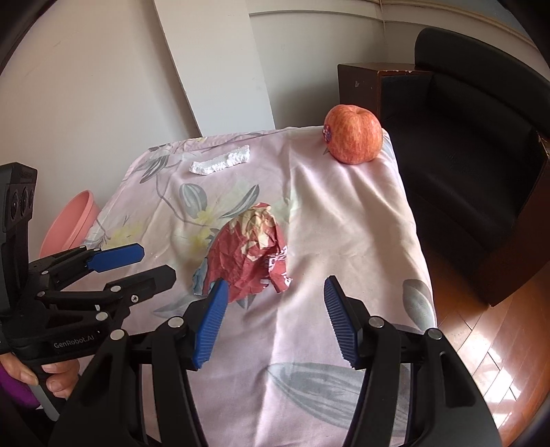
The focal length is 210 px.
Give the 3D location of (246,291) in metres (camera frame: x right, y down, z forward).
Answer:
(-0.023, 0.052, 0.160)

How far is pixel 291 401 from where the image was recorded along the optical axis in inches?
4.33

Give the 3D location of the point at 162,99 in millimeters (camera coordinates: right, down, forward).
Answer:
(-403, -448, 574)

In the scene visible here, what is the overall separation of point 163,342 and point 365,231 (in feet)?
0.615

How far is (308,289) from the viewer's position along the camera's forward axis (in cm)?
16.6

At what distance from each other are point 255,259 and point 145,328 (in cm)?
13.8

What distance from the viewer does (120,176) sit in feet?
2.154

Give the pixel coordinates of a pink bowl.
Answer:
(70, 223)

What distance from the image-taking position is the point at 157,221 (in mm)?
264

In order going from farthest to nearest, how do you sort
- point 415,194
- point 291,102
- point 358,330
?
1. point 291,102
2. point 415,194
3. point 358,330

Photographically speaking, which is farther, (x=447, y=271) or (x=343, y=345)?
(x=447, y=271)

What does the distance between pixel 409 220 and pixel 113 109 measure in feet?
2.838

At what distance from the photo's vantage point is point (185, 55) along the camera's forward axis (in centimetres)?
43.6

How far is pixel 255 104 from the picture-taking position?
66.3 centimetres

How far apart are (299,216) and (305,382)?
159 mm

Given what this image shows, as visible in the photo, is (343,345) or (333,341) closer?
(343,345)

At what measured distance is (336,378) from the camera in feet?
0.381

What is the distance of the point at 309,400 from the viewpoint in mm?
108
